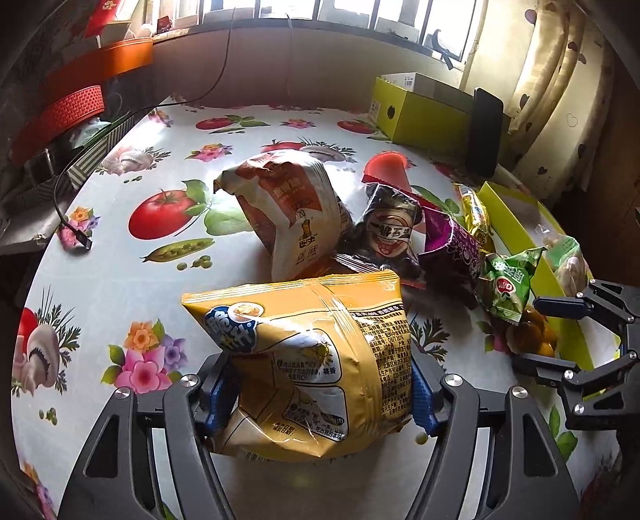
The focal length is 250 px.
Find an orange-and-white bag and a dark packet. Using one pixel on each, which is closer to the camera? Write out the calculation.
Orange-and-white bag: at (288, 211), depth: about 13.0 cm
Dark packet: at (386, 236), depth: about 17.3 cm
Comparison: 13.0 < 17.3
Answer: orange-and-white bag
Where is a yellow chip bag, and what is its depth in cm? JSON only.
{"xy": [308, 360], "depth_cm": 7.2}
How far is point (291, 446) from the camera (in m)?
0.07
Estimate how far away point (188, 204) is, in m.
0.19
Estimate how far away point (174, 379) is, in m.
0.10
